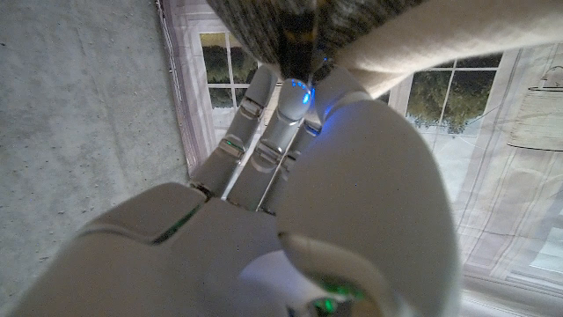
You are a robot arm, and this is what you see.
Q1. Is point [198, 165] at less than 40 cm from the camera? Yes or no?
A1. no

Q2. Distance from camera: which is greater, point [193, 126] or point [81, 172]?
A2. point [193, 126]

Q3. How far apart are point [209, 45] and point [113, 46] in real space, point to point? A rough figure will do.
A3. 24 cm

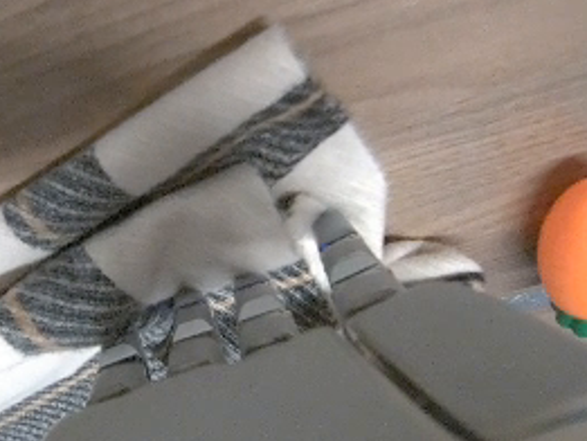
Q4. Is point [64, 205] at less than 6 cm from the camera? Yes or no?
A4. no

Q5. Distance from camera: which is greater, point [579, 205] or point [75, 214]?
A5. point [579, 205]

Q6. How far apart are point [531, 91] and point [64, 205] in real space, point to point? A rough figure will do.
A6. 15 cm

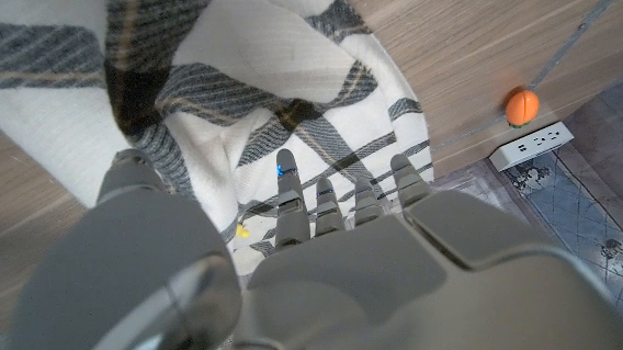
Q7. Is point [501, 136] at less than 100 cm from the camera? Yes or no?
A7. yes

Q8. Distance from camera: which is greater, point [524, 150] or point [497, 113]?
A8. point [524, 150]

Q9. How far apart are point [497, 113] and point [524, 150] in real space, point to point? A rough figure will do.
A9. 28 cm

